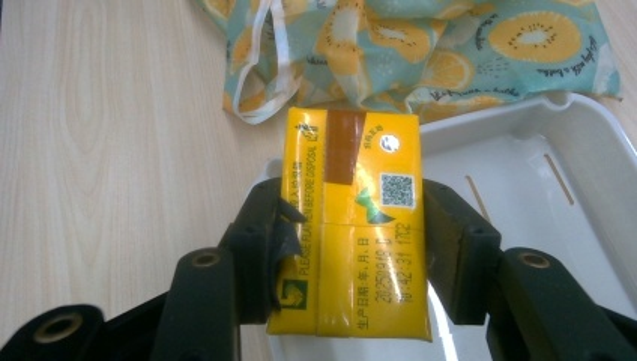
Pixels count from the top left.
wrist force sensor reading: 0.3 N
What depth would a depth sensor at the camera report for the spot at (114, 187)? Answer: 212 millimetres
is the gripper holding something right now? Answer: yes, it is
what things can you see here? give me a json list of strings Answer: ["yellow carton", "black gripper fingers", "white tray", "fruit-print fabric", "light wood-look surface"]
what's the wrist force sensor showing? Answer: 0.3 N
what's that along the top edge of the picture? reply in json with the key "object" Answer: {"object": "teal fabric with a yellow fruit print"}
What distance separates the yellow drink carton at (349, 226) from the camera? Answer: 88 millimetres
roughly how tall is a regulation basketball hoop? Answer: the rim is about 3.05 metres (10 feet) off the floor.
